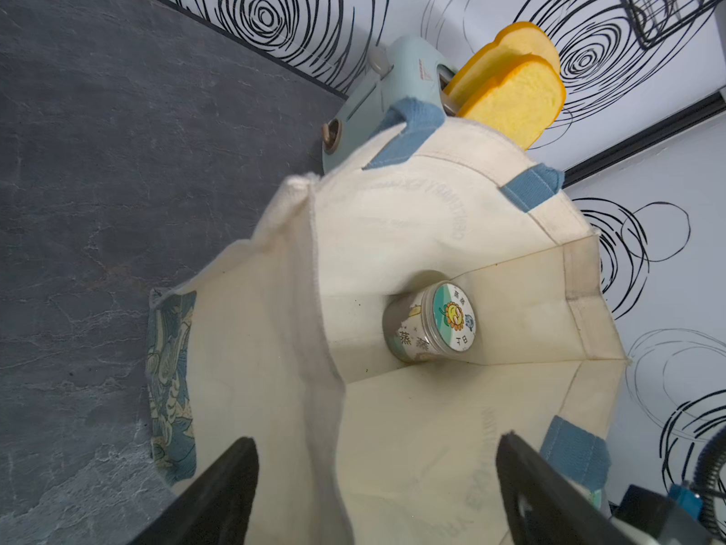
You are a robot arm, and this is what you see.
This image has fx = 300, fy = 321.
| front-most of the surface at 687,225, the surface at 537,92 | the surface at 537,92 |
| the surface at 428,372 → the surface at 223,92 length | 38.8 cm |
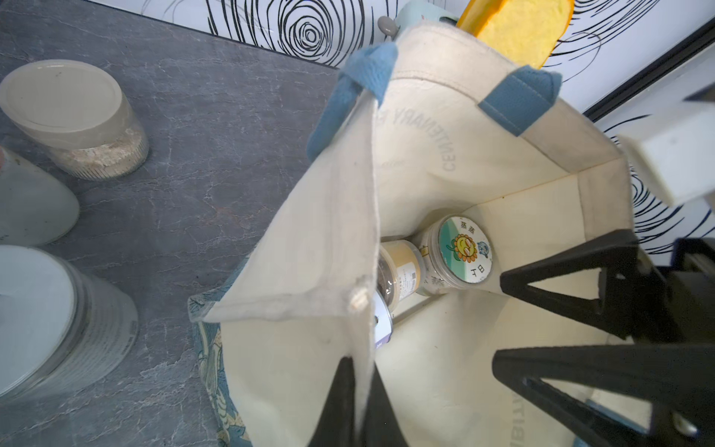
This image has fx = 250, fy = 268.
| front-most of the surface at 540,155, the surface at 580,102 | the surface at 540,155 |
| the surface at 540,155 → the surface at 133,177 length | 40.6 cm |
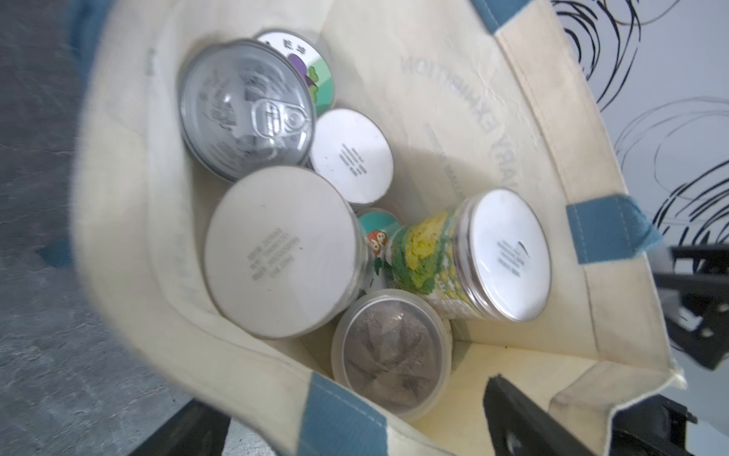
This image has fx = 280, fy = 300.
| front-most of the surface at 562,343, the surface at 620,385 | the surface at 620,385 |
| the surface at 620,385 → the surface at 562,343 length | 4.2 cm |
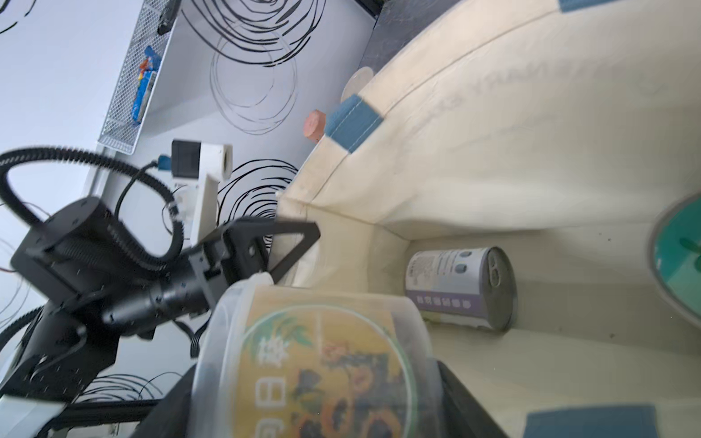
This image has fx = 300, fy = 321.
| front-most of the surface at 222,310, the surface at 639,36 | the surface at 222,310 |
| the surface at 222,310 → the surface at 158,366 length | 79.6 cm |
